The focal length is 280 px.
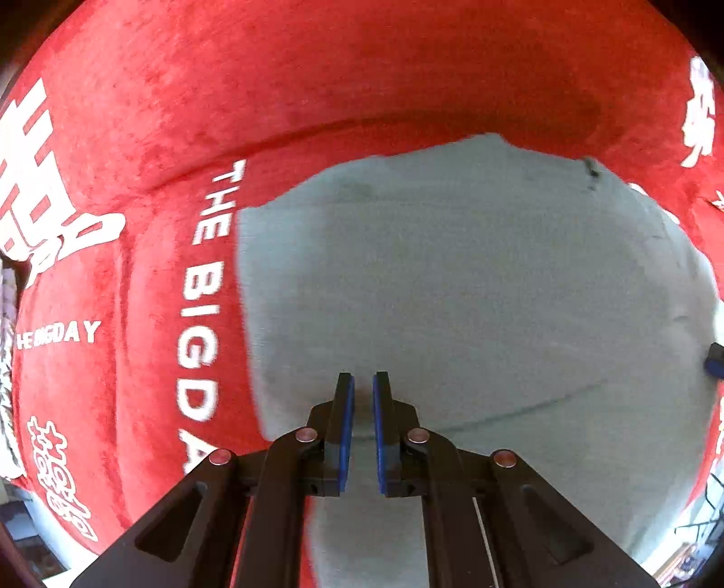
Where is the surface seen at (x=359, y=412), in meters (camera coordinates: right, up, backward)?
(-0.002, -0.051, -0.131)

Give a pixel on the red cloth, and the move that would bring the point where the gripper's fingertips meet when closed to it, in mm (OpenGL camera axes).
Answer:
(136, 385), offset (-179, -26, -30)

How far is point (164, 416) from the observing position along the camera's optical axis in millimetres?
148

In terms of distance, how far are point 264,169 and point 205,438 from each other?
0.21 metres

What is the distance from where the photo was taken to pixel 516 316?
0.14m

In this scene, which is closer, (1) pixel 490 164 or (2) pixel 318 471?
(2) pixel 318 471

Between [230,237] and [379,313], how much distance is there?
0.414 ft

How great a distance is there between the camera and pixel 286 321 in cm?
14.8

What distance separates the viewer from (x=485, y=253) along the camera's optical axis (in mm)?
153

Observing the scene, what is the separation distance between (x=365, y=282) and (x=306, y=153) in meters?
0.14

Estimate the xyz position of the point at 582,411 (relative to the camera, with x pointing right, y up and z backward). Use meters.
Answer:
(0.135, -0.064, -0.125)

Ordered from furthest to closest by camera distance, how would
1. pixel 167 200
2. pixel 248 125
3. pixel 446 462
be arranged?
pixel 167 200
pixel 248 125
pixel 446 462

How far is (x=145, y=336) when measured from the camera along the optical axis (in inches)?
6.76

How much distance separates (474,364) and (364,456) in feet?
0.24

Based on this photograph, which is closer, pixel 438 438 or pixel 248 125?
pixel 438 438

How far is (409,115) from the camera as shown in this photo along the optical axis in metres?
0.17

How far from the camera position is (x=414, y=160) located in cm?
18.2

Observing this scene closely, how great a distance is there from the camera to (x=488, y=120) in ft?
0.56
